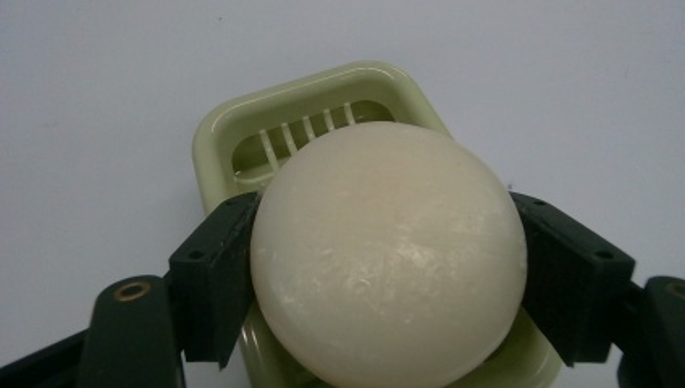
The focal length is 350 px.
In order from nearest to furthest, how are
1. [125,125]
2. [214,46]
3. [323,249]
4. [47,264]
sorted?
[323,249], [47,264], [125,125], [214,46]

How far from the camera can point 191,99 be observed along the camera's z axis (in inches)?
6.59

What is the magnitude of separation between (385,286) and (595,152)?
143mm

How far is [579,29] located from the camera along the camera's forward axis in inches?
7.30

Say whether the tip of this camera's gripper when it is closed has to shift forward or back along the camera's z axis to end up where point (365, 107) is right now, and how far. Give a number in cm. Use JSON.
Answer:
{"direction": "forward", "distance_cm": 2.7}

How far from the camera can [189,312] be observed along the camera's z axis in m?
0.067

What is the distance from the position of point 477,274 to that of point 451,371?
1.8cm

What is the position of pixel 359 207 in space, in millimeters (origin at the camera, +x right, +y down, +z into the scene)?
(3, 3, 69)

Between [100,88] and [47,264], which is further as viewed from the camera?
[100,88]

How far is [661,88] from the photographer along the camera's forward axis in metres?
0.169

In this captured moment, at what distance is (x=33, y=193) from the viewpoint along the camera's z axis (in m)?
0.147

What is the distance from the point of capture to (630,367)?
6.4cm

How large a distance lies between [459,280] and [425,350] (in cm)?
1.4

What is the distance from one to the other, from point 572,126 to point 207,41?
0.185 metres

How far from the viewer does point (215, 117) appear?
12.3 cm

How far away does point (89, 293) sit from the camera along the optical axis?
129 mm

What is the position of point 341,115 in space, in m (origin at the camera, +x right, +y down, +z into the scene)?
(0.000, -0.031, 0.140)

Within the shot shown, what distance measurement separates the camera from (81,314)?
0.413 feet

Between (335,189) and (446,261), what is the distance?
2.6 cm

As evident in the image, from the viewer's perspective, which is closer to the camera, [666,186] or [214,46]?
[666,186]

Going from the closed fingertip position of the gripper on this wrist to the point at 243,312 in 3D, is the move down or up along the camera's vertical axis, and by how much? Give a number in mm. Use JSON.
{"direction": "down", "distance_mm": 19}

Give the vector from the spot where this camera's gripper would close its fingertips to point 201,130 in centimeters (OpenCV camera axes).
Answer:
(-5.9, -3.0, 0.8)

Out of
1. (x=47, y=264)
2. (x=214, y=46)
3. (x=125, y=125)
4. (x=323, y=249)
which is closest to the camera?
(x=323, y=249)

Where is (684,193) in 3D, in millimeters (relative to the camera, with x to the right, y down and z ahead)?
(142, 0, 145)

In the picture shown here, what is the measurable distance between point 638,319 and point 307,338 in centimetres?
5.9

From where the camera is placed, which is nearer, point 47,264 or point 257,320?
point 257,320

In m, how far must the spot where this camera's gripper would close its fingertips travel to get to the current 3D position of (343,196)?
0.044
